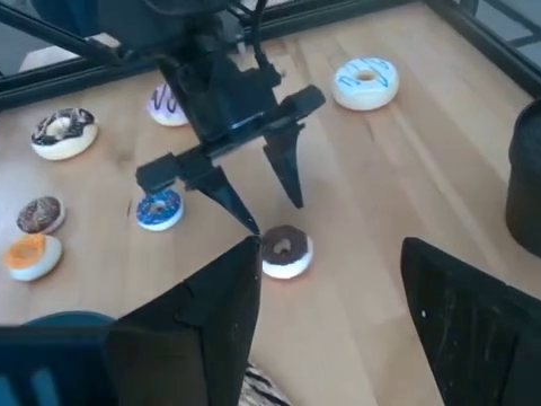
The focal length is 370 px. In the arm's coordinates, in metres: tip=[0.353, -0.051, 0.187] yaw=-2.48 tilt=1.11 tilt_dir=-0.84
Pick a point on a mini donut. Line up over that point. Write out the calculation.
Mini donut: at (287, 248)
Where the gripper would land: below the image
Gap right in the image ≈ -0.045 m
Gap up in the image ≈ 0.125 m
Image right, in the arm's axes = (cos(yaw), sin(yaw)) = (cos(-2.48), sin(-2.48)) = (-0.789, -0.614)
Image up, in the arm's axes = (-sin(yaw), cos(yaw)) = (0.614, -0.789)
Move = gap right · image right + gap up · image up = -0.045 · (-0.789, -0.614) + 0.125 · (0.614, -0.789) = (0.112, -0.071) m
Goal = tip + move = (0.353, -0.051) + (0.112, -0.071) = (0.465, -0.122) m
Distance to move = √(0.112² + (-0.071)²) = 0.133 m
Lined up before the move (within 0.02 m)? 0.133 ≥ 0.02, so no
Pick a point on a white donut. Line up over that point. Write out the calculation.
White donut: at (161, 105)
Where the gripper would land: below the image
Gap right in the image ≈ -0.216 m
Gap up in the image ≈ 0.362 m
Image right, in the arm's axes = (cos(yaw), sin(yaw)) = (cos(-2.48), sin(-2.48)) = (-0.789, -0.614)
Image up, in the arm's axes = (-sin(yaw), cos(yaw)) = (0.614, -0.789)
Move = gap right · image right + gap up · image up = -0.216 · (-0.789, -0.614) + 0.362 · (0.614, -0.789) = (0.393, -0.153) m
Goal = tip + move = (0.353, -0.051) + (0.393, -0.153) = (0.746, -0.204) m
Distance to move = √(0.393² + (-0.153)²) = 0.422 m
Lined up before the move (within 0.02 m)? 0.422 ≥ 0.02, so no
